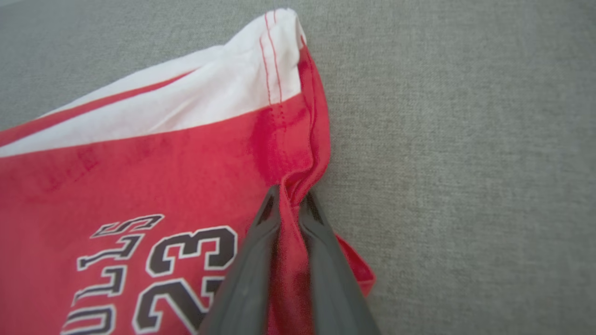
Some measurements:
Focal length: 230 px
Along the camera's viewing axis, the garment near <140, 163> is 11.5 cm out.
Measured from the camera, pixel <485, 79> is 9.8 cm away.
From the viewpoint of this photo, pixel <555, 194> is 8.3 cm away.
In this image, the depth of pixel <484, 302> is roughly 8.0 cm.
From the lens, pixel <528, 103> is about 9.2 cm away.
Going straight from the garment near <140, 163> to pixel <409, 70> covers 14.0 cm.
